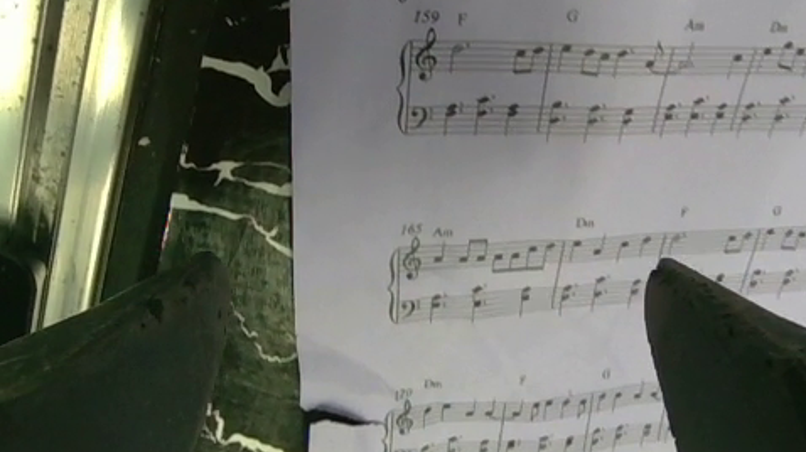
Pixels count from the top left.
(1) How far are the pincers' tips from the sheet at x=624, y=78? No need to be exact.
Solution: 3 inches
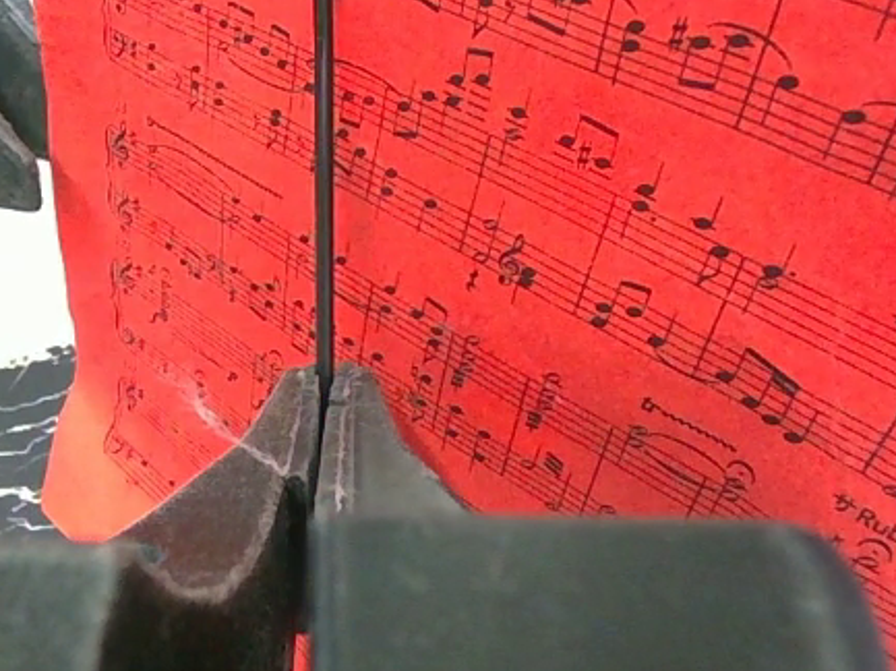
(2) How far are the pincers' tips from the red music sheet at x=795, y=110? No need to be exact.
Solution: 3 inches
